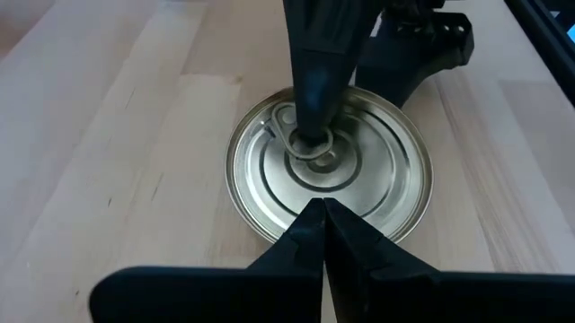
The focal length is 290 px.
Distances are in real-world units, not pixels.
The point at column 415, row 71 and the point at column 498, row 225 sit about 9.1 cm from each other.
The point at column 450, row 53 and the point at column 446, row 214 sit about 9.2 cm from each other.
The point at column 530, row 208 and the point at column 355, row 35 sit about 12.3 cm from each other.
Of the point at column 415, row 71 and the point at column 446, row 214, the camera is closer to the point at column 446, row 214.
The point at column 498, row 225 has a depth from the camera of 13.7 cm.
